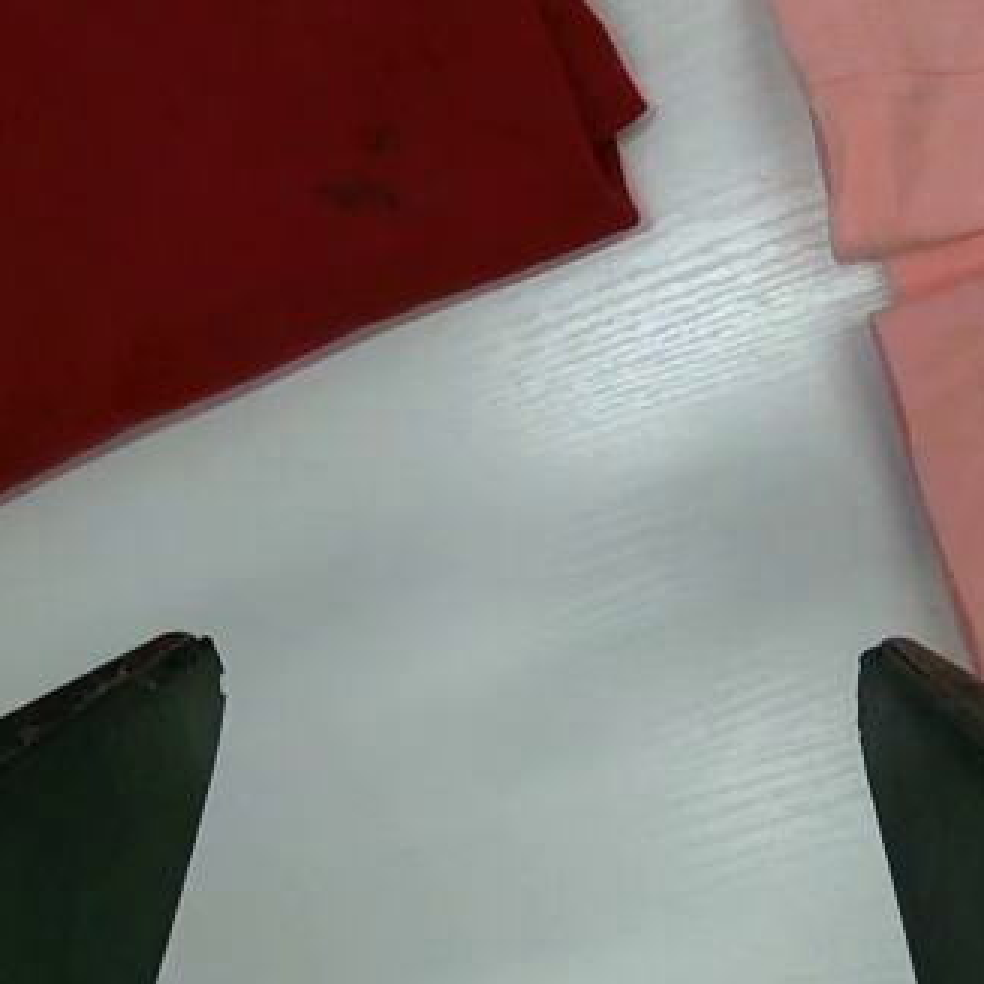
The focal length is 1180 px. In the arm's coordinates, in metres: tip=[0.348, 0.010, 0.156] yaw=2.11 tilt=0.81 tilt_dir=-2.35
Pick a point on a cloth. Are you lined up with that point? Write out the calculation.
Cloth: pixel (43, 106)
Going straight down, the gripper lands at: (705, 523)
Offset right in the picture ≈ -0.154 m
Offset up in the picture ≈ 0.101 m
Picture right, in the arm's axes = (cos(yaw), sin(yaw)) = (cos(2.11), sin(2.11)) = (-0.513, 0.858)
Picture up, in the arm's axes = (-sin(yaw), cos(yaw)) = (-0.858, -0.513)
Move = offset right × picture right + offset up × picture up = -0.154 × (-0.513, 0.858) + 0.101 × (-0.858, -0.513) = (-0.008, -0.184) m
Goal = tip + move = (0.348, 0.010) + (-0.008, -0.184) = (0.340, -0.174) m
Length of the move = √((-0.008)² + (-0.184)²) = 0.184 m
Lined up (within 0.02 m)? 0.184 ≥ 0.02, so no
